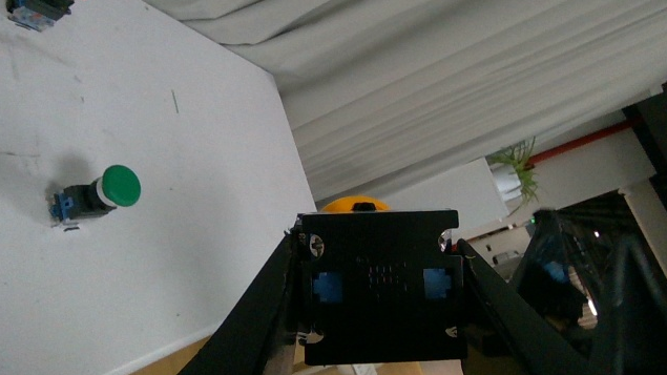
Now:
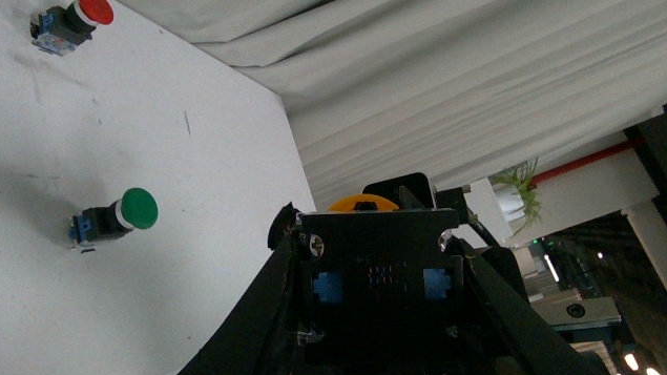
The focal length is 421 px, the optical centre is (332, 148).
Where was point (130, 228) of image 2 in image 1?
[113, 206]
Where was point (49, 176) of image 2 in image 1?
[29, 154]
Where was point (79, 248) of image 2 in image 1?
[62, 226]
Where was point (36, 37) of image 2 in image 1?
[11, 11]
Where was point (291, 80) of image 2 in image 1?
[283, 58]
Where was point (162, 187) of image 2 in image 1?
[148, 165]
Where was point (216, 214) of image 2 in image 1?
[206, 193]
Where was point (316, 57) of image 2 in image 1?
[308, 34]
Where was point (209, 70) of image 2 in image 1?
[198, 48]
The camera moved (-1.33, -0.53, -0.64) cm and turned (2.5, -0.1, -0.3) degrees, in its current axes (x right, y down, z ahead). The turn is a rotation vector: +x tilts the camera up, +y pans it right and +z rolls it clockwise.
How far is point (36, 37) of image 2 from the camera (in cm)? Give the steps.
In image 1: (11, 11)
Lens distortion: small
Without the rotation = (11, 11) rotated by (-2.5, 0.1, 0.3) degrees = (17, 30)
Parallax in x = 17 − 36 = -19 px
Pixels from centre = 17 − 332 = -315 px
Depth = (focal length × move right − pixels from centre × move ahead) / parallax = (421 × (-1.33) − (-315) × (-0.64)) / (-19) = (-559.93 − 201.6) / (-19) = -761.53 / (-19) = 40.1 cm
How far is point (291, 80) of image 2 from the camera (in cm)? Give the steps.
In image 1: (283, 58)
Lens distortion: small
Without the rotation = (283, 58) rotated by (-2.5, 0.1, 0.3) degrees = (285, 77)
Parallax in x = 285 − 291 = -6 px, too small to triangulate
Depth ≈ 85.8 cm
